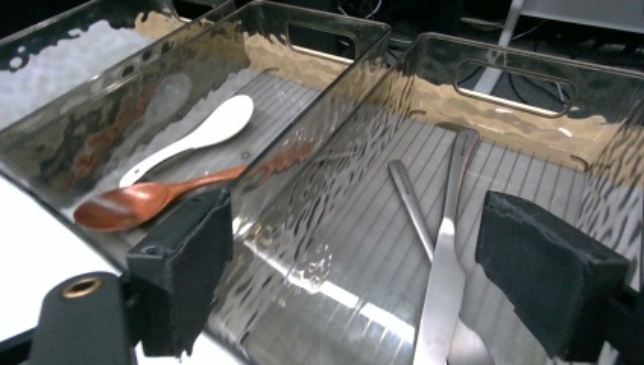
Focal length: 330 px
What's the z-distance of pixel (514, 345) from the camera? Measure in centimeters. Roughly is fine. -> Roughly 18cm.
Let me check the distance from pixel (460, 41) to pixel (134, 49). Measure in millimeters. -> My estimate is 394mm.
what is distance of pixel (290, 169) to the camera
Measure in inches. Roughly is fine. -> About 8in.
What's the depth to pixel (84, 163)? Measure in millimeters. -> That's 271mm.
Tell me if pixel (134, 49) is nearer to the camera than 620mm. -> yep
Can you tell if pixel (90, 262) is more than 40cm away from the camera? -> nope
